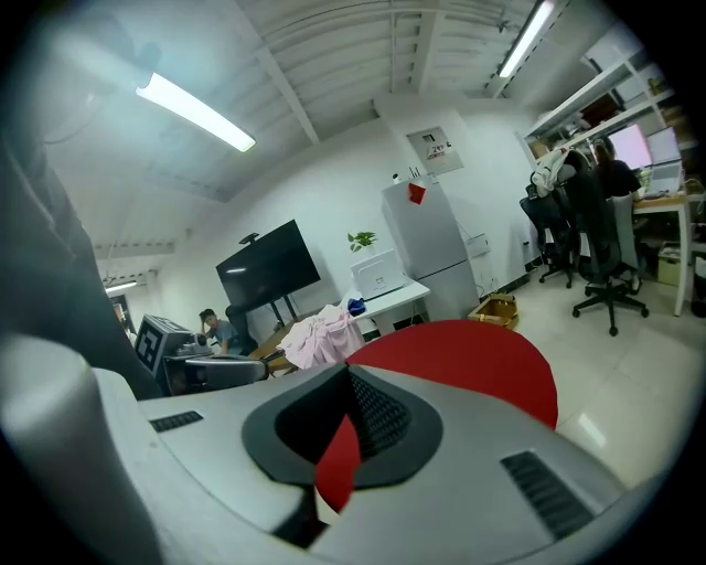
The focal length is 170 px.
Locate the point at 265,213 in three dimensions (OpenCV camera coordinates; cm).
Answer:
(-118.8, -93.8, 208.8)

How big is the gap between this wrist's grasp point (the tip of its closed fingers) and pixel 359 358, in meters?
0.46

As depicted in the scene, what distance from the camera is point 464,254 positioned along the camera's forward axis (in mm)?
1290

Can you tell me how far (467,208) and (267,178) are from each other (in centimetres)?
258.0

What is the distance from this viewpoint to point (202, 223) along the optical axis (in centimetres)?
225.3

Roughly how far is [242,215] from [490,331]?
288.7 centimetres

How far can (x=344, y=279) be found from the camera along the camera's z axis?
6.780 ft

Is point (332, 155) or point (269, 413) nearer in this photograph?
point (269, 413)

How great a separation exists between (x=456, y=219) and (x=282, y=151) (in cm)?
238.7

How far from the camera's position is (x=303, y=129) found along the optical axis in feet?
5.50

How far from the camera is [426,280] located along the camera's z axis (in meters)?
1.37

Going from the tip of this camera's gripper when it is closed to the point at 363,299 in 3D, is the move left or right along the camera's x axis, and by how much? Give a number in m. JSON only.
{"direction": "right", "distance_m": 0.089}

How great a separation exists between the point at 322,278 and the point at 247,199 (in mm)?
1654

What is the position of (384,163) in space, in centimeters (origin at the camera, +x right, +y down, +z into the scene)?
(41.1, -143.5, 178.5)

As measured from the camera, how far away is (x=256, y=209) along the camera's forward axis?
2097 millimetres

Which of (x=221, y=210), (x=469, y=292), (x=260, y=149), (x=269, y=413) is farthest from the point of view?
(x=221, y=210)

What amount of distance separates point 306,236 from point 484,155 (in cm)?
245.3

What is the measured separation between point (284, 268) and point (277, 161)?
1590mm

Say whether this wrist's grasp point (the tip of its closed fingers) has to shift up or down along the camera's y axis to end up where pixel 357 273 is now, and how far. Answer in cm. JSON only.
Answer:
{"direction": "up", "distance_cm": 10.2}

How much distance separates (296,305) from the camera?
219.6 centimetres

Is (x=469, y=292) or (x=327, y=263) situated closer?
(x=469, y=292)

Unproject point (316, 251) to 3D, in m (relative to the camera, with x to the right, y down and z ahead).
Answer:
(-0.439, -0.377, 2.065)

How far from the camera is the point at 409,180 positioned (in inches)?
49.13

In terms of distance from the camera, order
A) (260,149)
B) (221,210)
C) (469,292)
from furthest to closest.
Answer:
(221,210) > (260,149) > (469,292)

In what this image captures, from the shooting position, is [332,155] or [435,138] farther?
[332,155]

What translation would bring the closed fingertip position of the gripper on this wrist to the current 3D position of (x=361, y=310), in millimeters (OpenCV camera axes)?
(63, 106, 778)

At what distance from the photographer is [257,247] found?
5.712ft
